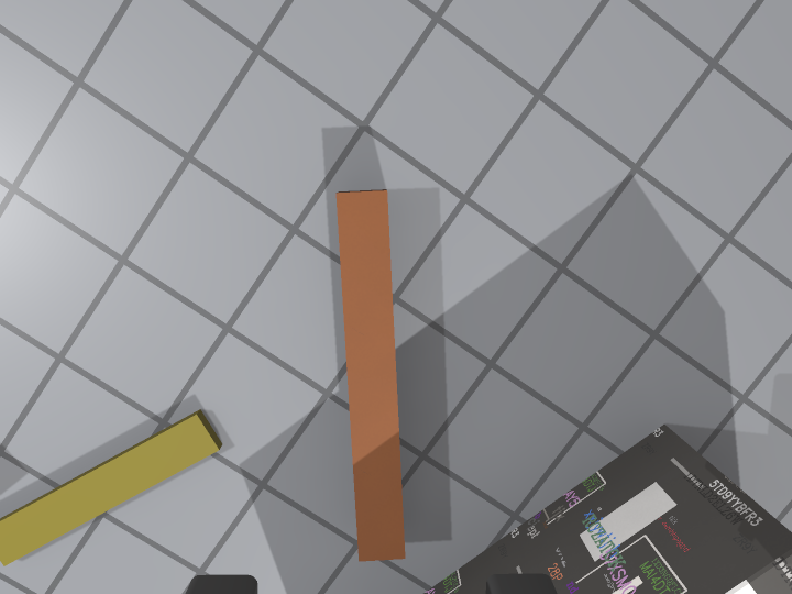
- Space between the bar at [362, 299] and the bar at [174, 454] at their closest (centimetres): 5
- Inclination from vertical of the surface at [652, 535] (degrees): 0
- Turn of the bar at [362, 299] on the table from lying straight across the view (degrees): 87
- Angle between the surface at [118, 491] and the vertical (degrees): 90
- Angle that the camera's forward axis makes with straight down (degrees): 10
